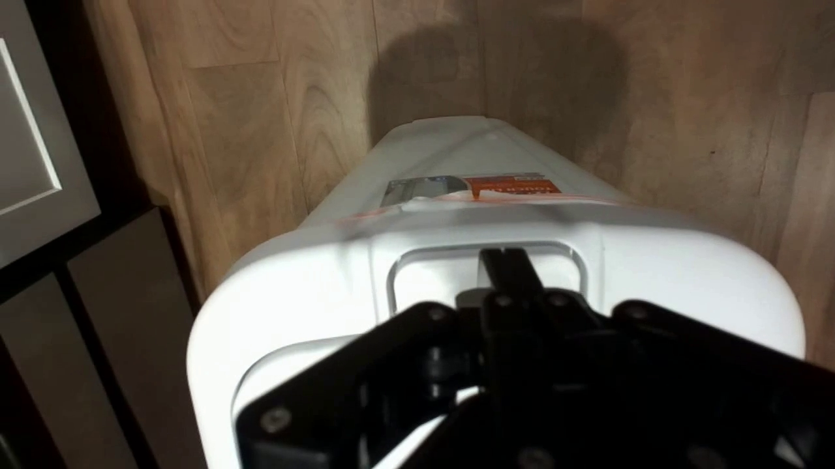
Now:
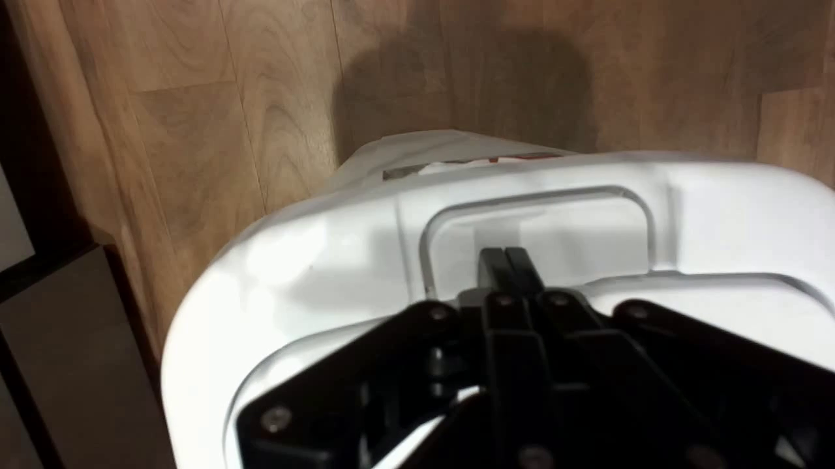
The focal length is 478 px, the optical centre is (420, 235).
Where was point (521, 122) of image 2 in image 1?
[552, 111]
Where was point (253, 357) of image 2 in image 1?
[255, 354]
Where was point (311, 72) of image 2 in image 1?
[349, 55]
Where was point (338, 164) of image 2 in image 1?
[370, 145]
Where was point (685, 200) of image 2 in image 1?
[614, 259]
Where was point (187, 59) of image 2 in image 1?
[235, 38]
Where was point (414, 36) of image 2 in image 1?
[451, 22]
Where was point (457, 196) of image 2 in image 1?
[422, 241]
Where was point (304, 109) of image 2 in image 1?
[342, 90]
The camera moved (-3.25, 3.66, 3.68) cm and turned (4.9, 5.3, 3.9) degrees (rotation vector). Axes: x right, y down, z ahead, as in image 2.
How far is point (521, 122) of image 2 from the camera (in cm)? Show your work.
Match in image 1: (552, 111)
Lens distortion: small
Corrected for the turn = (552, 111) rotated by (-4.9, -5.3, -3.9) degrees = (497, 149)
Shift in y = 149 - 122 = 27 px
Pixels from centre = 149 - 235 = -86 px
Depth = (focal length · move down - pixels from centre · move ahead) / shift = (478 · 3.66 - (-86) · 3.68) / 27 = (1749.48 - (-316.48)) / 27 = 2065.96 / 27 = 76.5 cm
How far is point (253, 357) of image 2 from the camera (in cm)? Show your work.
Match in image 1: (255, 354)
Lens distortion: small
Corrected for the turn = (255, 354) rotated by (-4.9, -5.3, -3.9) degrees = (209, 417)
Shift in y = 417 - 357 = 60 px
Pixels from centre = 417 - 235 = 182 px
Depth = (focal length · move down - pixels from centre · move ahead) / shift = (478 · 3.66 - 182 · 3.68) / 60 = (1749.48 - 669.76) / 60 = 1079.72 / 60 = 18.0 cm
